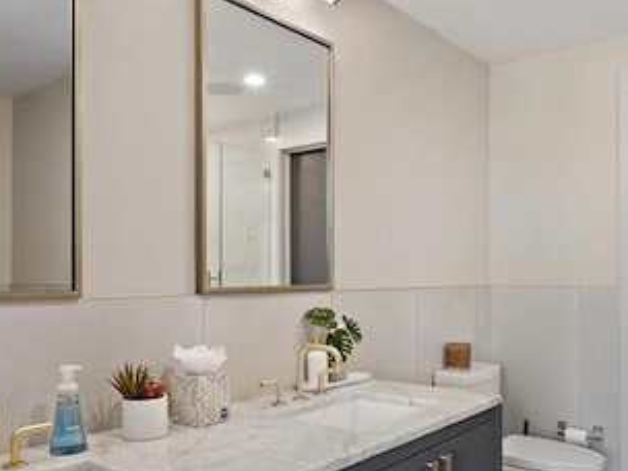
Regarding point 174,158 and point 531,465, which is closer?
point 174,158

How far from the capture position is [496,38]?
3034 mm

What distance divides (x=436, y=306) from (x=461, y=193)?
646mm

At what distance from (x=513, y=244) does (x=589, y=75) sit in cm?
93

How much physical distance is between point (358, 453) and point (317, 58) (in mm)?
1483

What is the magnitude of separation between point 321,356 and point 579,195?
5.77 ft

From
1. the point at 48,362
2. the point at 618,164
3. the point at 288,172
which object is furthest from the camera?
the point at 618,164

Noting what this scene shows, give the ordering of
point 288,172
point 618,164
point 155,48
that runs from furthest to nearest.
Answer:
point 618,164 > point 288,172 > point 155,48

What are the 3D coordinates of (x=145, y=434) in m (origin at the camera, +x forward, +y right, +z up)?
(1.45, -0.40, -0.48)

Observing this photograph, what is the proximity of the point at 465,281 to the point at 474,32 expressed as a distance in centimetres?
123

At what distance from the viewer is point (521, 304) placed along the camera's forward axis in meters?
3.17

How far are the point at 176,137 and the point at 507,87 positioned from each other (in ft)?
7.22

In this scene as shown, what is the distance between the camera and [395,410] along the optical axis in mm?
1965

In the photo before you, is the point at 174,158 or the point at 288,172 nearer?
the point at 174,158

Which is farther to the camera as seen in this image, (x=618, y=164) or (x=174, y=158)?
(x=618, y=164)

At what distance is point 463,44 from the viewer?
312 cm

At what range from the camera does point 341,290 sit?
2342mm

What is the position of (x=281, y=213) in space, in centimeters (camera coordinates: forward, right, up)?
(214, -11, 7)

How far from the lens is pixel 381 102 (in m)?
2.61

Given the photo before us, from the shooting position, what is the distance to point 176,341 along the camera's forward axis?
1.74m

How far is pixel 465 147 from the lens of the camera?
10.4ft

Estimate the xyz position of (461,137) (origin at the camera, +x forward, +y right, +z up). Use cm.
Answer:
(314, 77, 50)

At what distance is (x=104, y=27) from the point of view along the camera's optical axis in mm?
1634
